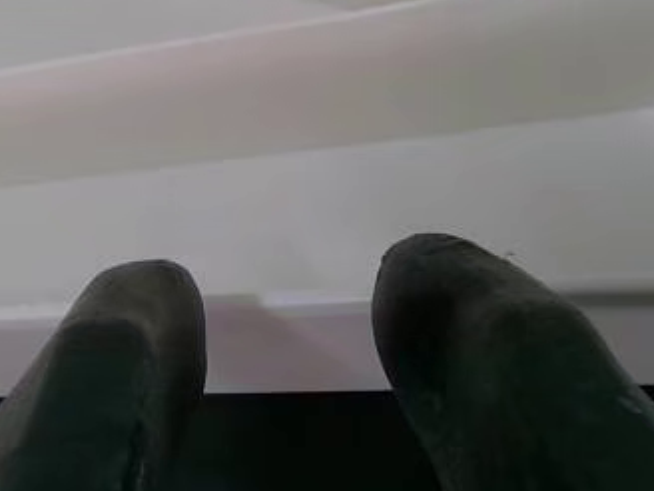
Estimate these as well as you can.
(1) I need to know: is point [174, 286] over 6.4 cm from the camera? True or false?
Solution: true
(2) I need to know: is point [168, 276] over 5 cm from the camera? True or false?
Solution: true
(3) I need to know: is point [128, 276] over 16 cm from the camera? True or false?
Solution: false
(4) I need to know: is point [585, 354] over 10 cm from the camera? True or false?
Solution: false
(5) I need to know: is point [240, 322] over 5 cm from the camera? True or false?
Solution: true
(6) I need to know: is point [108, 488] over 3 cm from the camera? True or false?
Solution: true
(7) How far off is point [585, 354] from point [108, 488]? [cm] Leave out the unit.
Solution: 4.1
